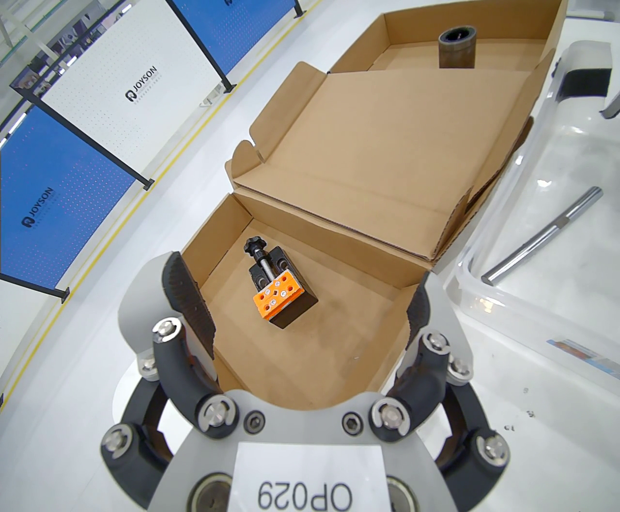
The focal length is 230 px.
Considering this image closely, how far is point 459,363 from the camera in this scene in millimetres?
81

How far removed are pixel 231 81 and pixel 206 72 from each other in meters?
0.314

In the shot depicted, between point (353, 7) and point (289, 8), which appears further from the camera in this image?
point (289, 8)

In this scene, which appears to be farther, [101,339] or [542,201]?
[101,339]

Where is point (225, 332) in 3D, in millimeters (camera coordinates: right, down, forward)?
(-105, 102, 327)

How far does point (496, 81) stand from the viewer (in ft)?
0.807

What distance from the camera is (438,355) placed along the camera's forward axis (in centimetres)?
7.8

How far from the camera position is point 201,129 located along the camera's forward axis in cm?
235.7

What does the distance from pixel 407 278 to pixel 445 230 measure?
0.060 metres

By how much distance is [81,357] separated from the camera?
156.6 cm

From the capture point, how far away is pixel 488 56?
13.85 inches

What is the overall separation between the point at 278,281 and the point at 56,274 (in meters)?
2.880

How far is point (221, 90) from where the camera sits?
2.510m

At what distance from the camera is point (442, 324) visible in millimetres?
90

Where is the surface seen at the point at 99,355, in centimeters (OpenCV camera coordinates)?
(-135.1, 63.6, 149.0)

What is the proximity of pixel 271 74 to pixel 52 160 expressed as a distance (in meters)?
2.089

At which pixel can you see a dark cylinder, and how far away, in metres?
[457,48], 0.302 metres

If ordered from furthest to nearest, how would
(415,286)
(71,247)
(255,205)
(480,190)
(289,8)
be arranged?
1. (289,8)
2. (71,247)
3. (255,205)
4. (415,286)
5. (480,190)
